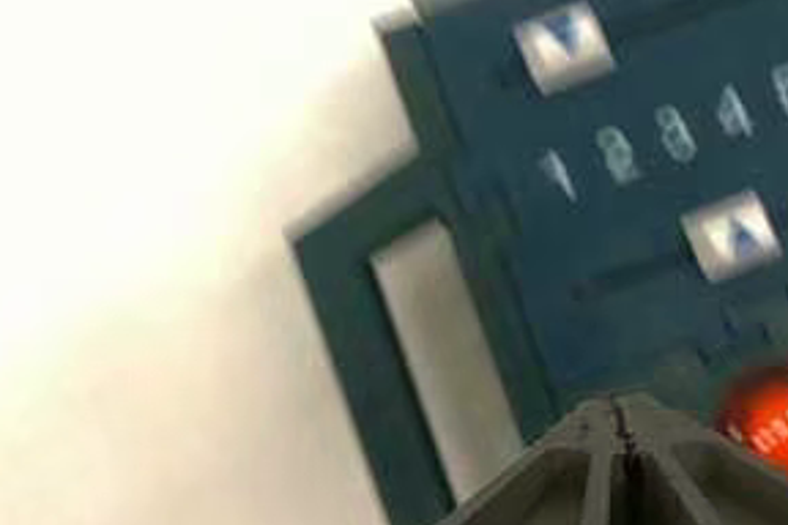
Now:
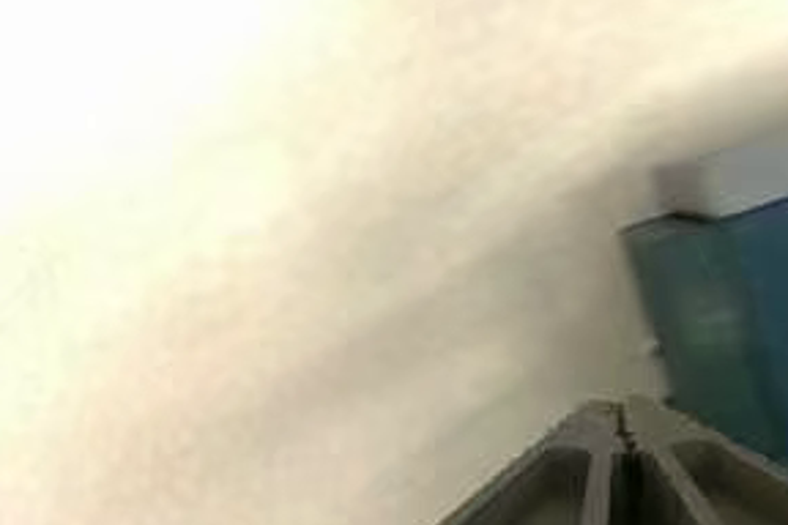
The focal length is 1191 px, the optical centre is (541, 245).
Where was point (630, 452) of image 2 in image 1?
on the gripper
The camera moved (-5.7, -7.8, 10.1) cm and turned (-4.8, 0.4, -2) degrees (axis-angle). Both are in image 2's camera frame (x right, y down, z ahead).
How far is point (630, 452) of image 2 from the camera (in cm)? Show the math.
Match in image 1: it moves with the camera, so can't triangulate
Estimated depth ≈ 12.0 cm
